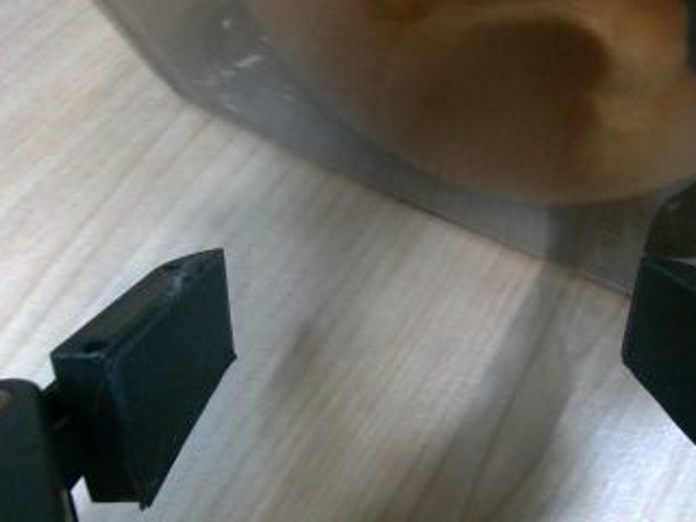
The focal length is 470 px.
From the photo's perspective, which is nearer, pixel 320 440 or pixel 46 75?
pixel 320 440

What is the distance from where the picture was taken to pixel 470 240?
127 mm

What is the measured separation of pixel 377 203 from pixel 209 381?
0.067 meters

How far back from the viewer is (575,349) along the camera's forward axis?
117mm

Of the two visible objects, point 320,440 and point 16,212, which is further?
point 16,212

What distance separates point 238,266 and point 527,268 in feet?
0.254

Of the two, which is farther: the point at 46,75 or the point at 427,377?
the point at 46,75

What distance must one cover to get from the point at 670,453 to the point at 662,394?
0.140 feet

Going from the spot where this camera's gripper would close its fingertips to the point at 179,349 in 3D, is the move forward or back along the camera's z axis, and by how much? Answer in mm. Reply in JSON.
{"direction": "back", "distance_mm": 34}

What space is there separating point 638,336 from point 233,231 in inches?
3.95

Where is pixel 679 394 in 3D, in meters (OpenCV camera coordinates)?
(0.056, 0.023, 0.075)

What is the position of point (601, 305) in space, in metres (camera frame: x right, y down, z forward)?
(0.067, 0.012, 0.119)

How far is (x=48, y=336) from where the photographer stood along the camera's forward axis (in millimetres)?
126

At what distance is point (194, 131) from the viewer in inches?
5.58

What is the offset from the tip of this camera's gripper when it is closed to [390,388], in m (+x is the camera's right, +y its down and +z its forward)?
(-0.008, 0.024, 0.004)

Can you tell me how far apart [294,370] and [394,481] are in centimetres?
3.6

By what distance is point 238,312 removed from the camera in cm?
12.5

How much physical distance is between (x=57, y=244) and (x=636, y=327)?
143 mm

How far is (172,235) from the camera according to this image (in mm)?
132

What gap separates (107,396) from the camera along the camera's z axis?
64mm

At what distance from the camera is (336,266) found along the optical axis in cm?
12.7

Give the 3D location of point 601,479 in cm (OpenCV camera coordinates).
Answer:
(6.0, 5.2, 10.7)

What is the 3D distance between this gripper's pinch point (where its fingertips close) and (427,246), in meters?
0.019

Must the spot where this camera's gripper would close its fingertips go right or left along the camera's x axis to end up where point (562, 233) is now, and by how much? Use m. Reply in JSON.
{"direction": "right", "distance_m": 0.036}

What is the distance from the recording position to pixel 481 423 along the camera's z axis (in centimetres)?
11.3
